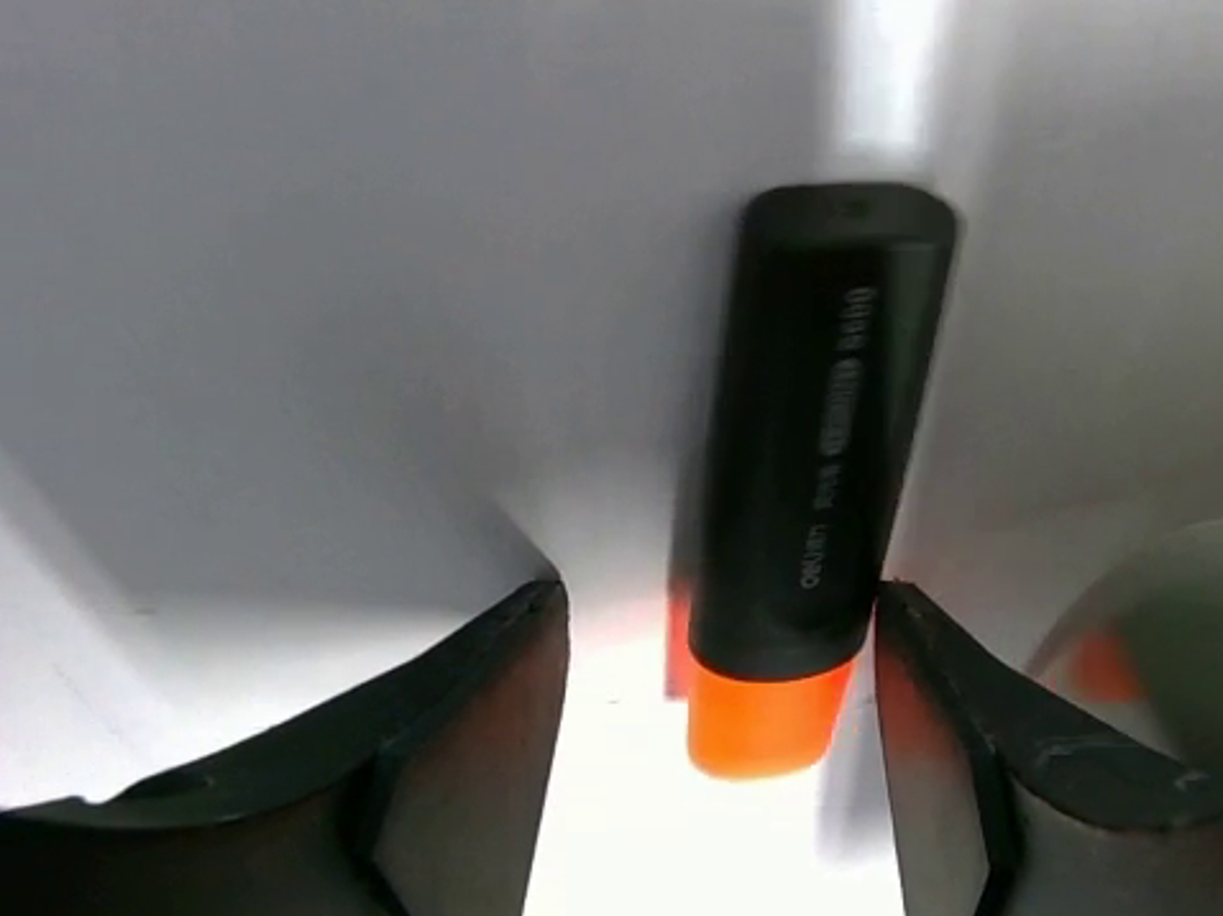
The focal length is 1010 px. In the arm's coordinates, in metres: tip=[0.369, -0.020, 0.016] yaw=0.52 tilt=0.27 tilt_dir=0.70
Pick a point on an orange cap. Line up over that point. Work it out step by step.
Orange cap: at (766, 727)
Going straight down, the gripper lands at: (714, 601)
Error right in the picture ≈ 0.005 m
Error up in the picture ≈ -0.017 m
Picture right, in the arm's axes = (cos(yaw), sin(yaw)) = (cos(0.52), sin(0.52)) = (0.868, 0.497)
Picture up, in the arm's axes = (-sin(yaw), cos(yaw)) = (-0.497, 0.868)
Move = error right * picture right + error up * picture up = 0.005 * (0.868, 0.497) + (-0.017) * (-0.497, 0.868) = (0.013, -0.012) m
Target = tip + move = (0.369, -0.020) + (0.013, -0.012) = (0.382, -0.032) m
Distance to move = sqrt(0.013^2 + (-0.012)^2) = 0.018 m
Already lined up (within 0.02 m)? 0.018 < 0.02, so yes
